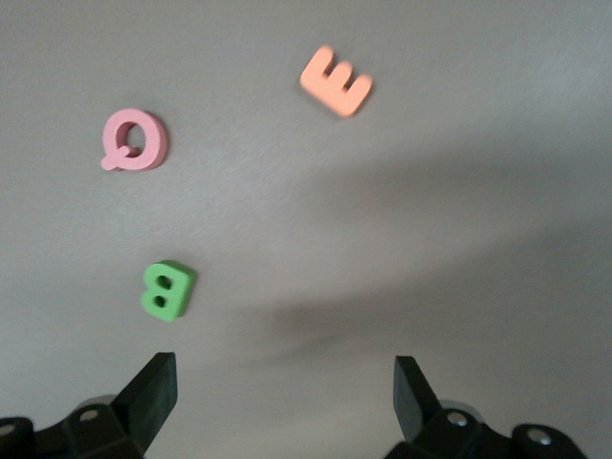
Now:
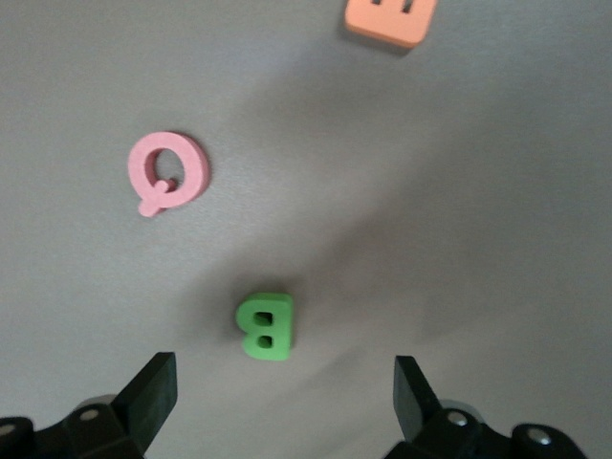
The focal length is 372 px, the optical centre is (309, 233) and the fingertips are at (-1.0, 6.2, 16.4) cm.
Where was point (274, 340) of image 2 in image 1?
[167, 302]
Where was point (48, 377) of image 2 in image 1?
out of view
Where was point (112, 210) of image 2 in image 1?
[82, 155]
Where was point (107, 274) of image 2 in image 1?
[60, 203]
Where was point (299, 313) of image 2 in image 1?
[196, 288]
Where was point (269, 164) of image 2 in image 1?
[213, 164]
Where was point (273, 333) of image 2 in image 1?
[168, 296]
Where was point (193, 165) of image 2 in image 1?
[153, 144]
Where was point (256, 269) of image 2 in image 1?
[175, 241]
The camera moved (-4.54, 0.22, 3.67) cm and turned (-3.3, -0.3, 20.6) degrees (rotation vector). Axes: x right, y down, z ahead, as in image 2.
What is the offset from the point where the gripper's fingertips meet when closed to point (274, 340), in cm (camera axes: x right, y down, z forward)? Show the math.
Same point in image 1: (167, 302)
Lens distortion: small
Corrected for the turn = (167, 302) rotated by (3.3, 0.3, -20.6) degrees = (200, 325)
Parallax in x = 200 − 274 = -74 px
Pixels from centre = 200 − 309 = -109 px
Depth = (focal length × move right − pixels from centre × move ahead) ÷ parallax = (372 × (-4.54) − (-109) × 3.67) ÷ (-74) = (-1688.88 − (-400.03)) ÷ (-74) = -1288.85 ÷ (-74) = 17.4 cm
Right of the camera = (x − centre x) × depth ÷ focal length = (274 − 309) × 17.4 ÷ 372 = -1.6 cm
Down from the camera = (y − centre y) × depth ÷ focal length = (340 − 233) × 17.4 ÷ 372 = 5.0 cm
From the fingertips = (right, down, depth) − fingertips = (-1.6, 5.0, 17.4) − (-1.0, 6.2, 16.4) = (-0.6, -1.2, 1.0) cm
Would the fingertips close on that exact spot? maybe
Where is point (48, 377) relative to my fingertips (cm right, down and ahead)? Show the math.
Same point in image 1: out of view, so can't triangulate
Estimated depth ≈ 19.3 cm
Right of the camera ≈ -13.7 cm
Down from the camera ≈ 7.6 cm
From the fingertips = (right, down, depth) − fingertips = (-13.7, 7.6, 19.3) − (-1.0, 6.2, 16.4) = (-12.7, 1.4, 2.9) cm
Would the fingertips close on that exact spot? no
